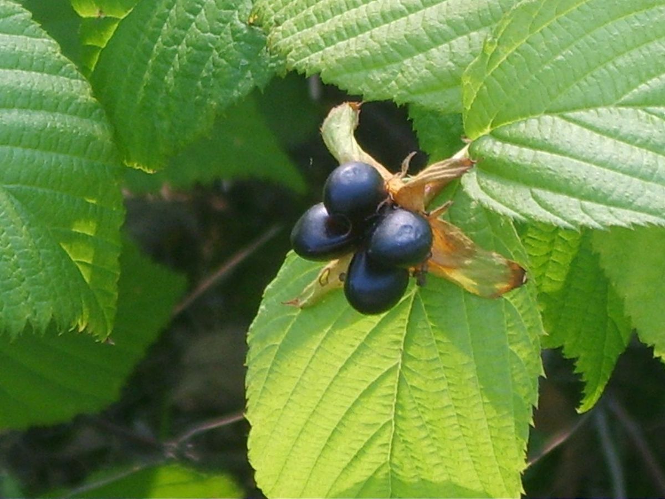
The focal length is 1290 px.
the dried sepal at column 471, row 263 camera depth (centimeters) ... 15.2
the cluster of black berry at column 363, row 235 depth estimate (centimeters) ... 14.7
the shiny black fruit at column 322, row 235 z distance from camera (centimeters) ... 14.5
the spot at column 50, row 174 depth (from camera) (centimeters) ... 17.5
